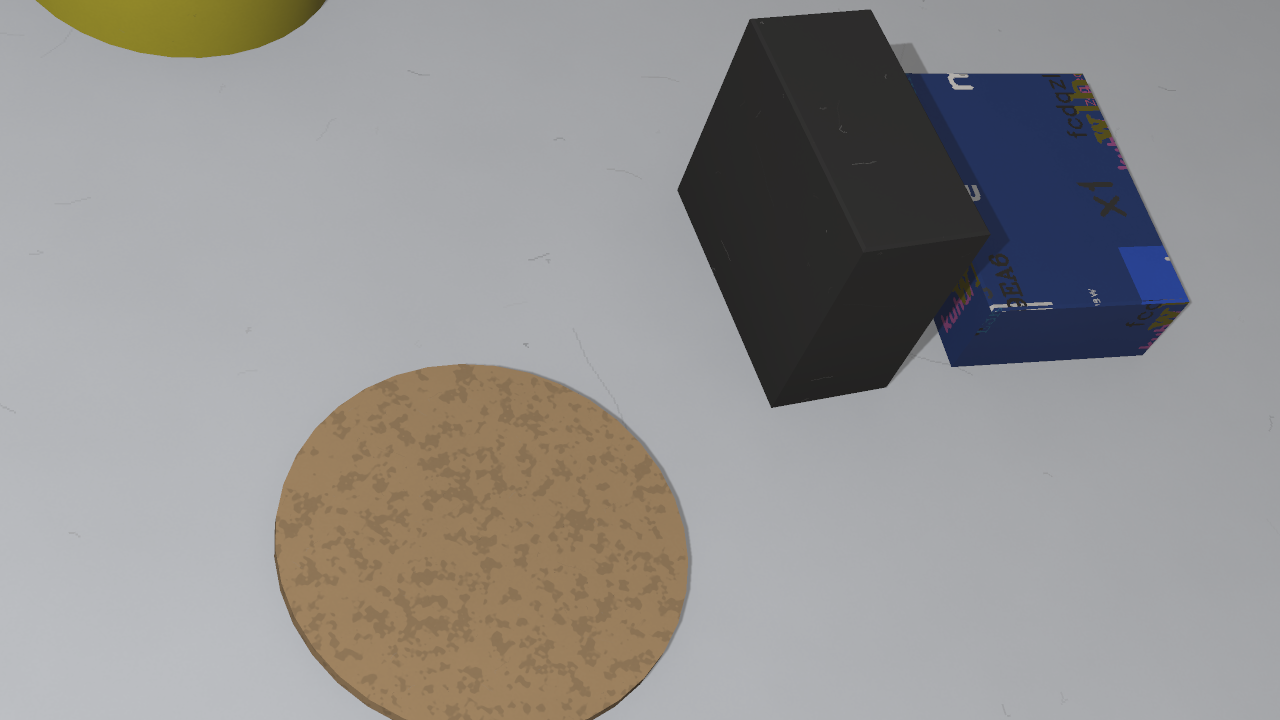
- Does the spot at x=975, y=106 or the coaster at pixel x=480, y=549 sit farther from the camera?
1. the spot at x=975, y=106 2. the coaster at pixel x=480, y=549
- 1.
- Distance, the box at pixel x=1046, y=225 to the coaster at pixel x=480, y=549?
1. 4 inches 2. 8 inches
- 2.
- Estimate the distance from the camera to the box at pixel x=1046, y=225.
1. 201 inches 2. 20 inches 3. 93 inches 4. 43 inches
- 2.
